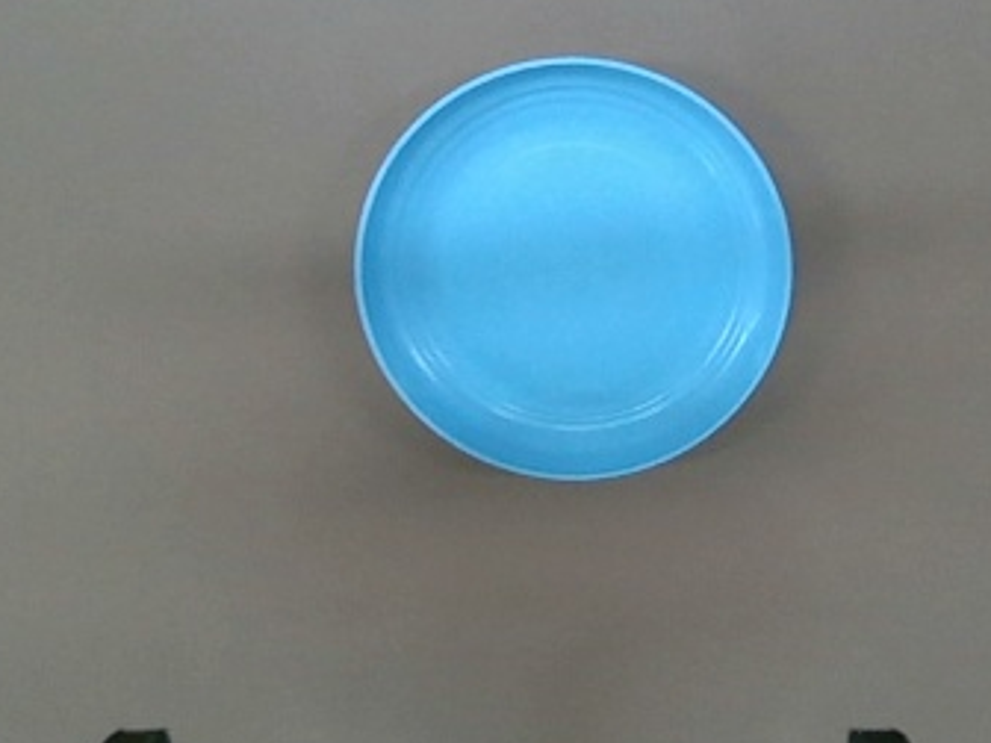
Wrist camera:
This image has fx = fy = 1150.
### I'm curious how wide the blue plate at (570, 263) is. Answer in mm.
196 millimetres wide.

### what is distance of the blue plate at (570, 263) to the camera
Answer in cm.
About 53.3 centimetres from the camera.

